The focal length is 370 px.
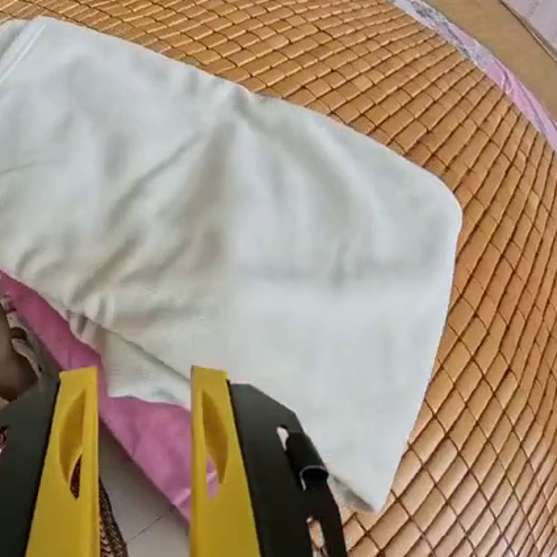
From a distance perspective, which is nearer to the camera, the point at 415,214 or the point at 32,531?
the point at 32,531

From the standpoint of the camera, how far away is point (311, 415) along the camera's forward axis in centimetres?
23.5

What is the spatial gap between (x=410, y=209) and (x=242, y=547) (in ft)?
0.963

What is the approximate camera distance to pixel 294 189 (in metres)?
0.280

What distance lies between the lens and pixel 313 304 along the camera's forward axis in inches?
9.80

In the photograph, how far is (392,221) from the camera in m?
0.296

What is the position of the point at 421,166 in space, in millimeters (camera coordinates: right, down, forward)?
(179, -140, 451)

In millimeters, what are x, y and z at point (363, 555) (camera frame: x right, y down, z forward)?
(88, 214, 252)

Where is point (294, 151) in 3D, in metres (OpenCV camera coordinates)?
(0.017, -0.099, 0.292)

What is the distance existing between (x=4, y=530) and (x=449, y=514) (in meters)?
0.366

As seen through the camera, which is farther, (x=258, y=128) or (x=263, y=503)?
(x=258, y=128)

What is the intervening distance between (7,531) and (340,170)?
300 millimetres

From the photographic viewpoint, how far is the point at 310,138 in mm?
297

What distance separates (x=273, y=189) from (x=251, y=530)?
24.0 cm

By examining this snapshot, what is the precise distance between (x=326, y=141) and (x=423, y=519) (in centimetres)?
32.3

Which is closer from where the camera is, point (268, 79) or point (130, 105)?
point (130, 105)

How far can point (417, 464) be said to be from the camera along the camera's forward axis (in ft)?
0.968

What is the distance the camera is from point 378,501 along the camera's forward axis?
0.247 metres

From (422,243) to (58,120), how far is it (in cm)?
30.0

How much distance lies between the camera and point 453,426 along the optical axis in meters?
0.322

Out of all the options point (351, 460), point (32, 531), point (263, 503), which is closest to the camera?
point (32, 531)

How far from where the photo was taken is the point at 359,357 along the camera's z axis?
0.841ft

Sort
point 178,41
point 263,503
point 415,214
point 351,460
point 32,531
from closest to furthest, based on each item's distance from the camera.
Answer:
point 32,531 < point 263,503 < point 351,460 < point 415,214 < point 178,41
